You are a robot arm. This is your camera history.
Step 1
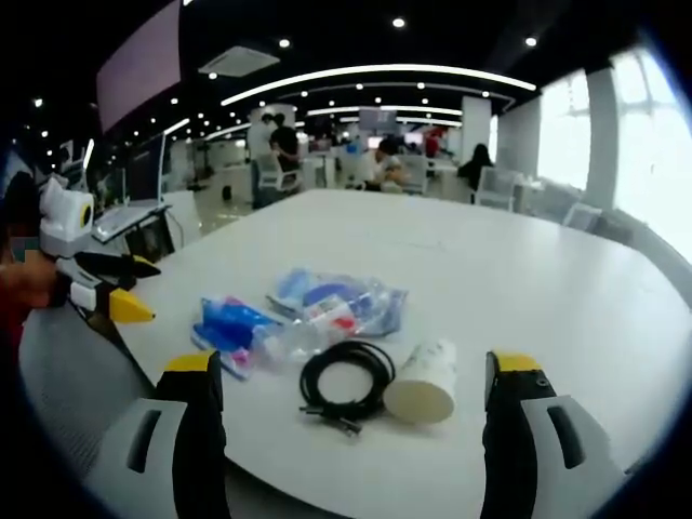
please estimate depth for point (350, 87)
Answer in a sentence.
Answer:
The distance from the camera to point (350, 87) is 4.35 m.
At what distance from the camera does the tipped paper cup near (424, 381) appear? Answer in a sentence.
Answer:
The camera sees the tipped paper cup near (424, 381) at a depth of 0.17 m.
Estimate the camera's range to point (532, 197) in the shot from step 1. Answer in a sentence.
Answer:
Point (532, 197) in the shot from step 1 sits 2.20 m from the camera.
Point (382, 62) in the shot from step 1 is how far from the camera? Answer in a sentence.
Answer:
Relative to the camera, point (382, 62) in the shot from step 1 sits at a depth of 2.94 m.
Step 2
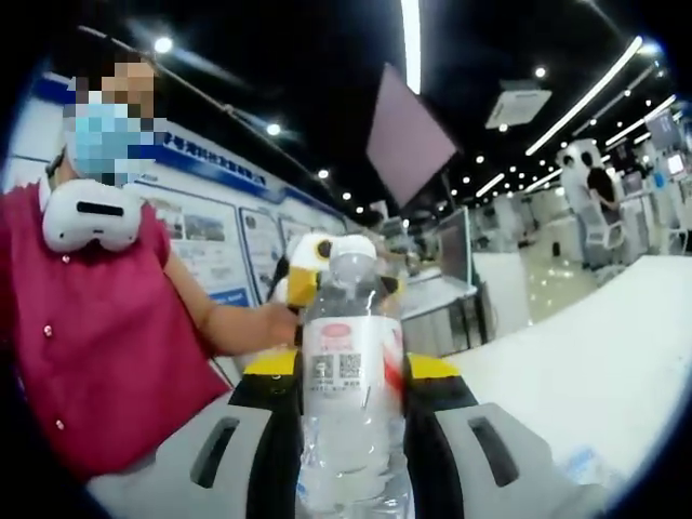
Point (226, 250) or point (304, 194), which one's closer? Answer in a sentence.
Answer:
Of point (226, 250) and point (304, 194), the one nearer the lens is point (226, 250).
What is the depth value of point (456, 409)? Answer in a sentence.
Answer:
Point (456, 409) lies at roughly 0.06 m from the camera.
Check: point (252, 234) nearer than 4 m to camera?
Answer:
Yep
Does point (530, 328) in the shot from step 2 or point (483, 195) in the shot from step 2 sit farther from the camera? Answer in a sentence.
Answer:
Between point (530, 328) in the shot from step 2 and point (483, 195) in the shot from step 2, the more distant from the lens is point (483, 195) in the shot from step 2.
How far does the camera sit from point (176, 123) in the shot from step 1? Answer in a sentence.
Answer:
The z-distance from the camera to point (176, 123) in the shot from step 1 is 3.52 m.
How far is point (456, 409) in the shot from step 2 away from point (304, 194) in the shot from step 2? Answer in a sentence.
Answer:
The real-world distance between point (456, 409) in the shot from step 2 and point (304, 194) in the shot from step 2 is approximately 4.03 m.
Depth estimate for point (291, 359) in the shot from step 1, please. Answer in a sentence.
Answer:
The depth of point (291, 359) in the shot from step 1 is 0.27 m.
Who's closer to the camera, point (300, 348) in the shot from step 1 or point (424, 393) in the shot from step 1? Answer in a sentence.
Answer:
Depth-wise, of point (300, 348) in the shot from step 1 and point (424, 393) in the shot from step 1, the nearer is point (424, 393) in the shot from step 1.
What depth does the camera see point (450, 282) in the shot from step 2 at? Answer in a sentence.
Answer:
Relative to the camera, point (450, 282) in the shot from step 2 sits at a depth of 0.80 m.
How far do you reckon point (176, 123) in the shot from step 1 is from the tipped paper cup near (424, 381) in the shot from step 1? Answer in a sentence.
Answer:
The straight-line distance between point (176, 123) in the shot from step 1 and the tipped paper cup near (424, 381) in the shot from step 1 is 6.17 m.
